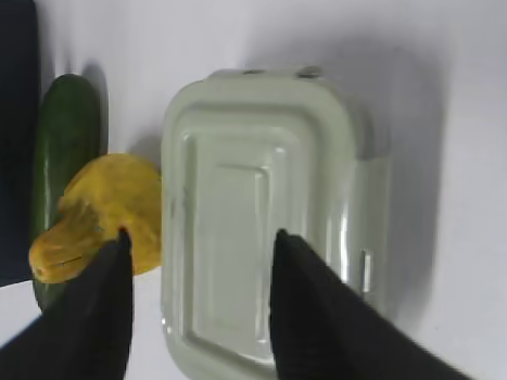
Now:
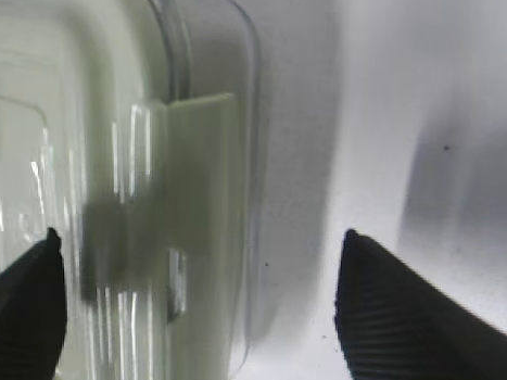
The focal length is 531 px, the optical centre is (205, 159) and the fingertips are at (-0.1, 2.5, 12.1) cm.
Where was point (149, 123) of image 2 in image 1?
[356, 172]
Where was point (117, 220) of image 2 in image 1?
[332, 233]
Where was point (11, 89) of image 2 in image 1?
[236, 159]
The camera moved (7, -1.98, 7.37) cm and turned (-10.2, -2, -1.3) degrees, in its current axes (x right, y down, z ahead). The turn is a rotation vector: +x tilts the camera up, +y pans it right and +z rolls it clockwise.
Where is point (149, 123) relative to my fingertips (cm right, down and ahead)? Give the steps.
Same point in image 1: (356, 172)
Lens distortion: small
Corrected for the turn = (356, 172) rotated by (10.2, 2, 1.3) degrees = (379, 80)
Disparity in x = 379 − 149 = 230 px
Pixels from centre = 379 − 205 = 174 px
Depth = (focal length × move right − pixels from centre × move ahead) ÷ disparity = (531 × 7 − 174 × 7.37) ÷ 230 = (3717 − 1282.38) ÷ 230 = 2434.62 ÷ 230 = 10.6 cm
Right of the camera = (x − centre x) × depth ÷ focal length = (149 − 205) × 10.6 ÷ 531 = -1.1 cm
Down from the camera = (y − centre y) × depth ÷ focal length = (123 − 159) × 10.6 ÷ 531 = -0.7 cm
Offset = (right, down, depth) − fingertips = (-1.1, -0.7, 10.6) − (-0.1, 2.5, 12.1) = (-1.0, -3.2, -1.5) cm
If I closed now, would that point be between the fingertips? no
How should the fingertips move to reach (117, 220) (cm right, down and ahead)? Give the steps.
Same point in image 1: (332, 233)
Lens distortion: small
Corrected for the turn = (332, 233) rotated by (10.2, 2, 1.3) degrees = (350, 141)
Disparity in x = 350 − 117 = 233 px
Pixels from centre = 350 − 205 = 145 px
Depth = (focal length × move right − pixels from centre × move ahead) ÷ disparity = (531 × 7 − 145 × 7.37) ÷ 233 = (3717 − 1068.65) ÷ 233 = 2648.35 ÷ 233 = 11.4 cm
Right of the camera = (x − centre x) × depth ÷ focal length = (117 − 205) × 11.4 ÷ 531 = -1.9 cm
Down from the camera = (y − centre y) × depth ÷ focal length = (220 − 159) × 11.4 ÷ 531 = 1.3 cm
Offset = (right, down, depth) − fingertips = (-1.9, 1.3, 11.4) − (-0.1, 2.5, 12.1) = (-1.8, -1.2, -0.7) cm
If I closed now, would that point be between the fingertips? maybe
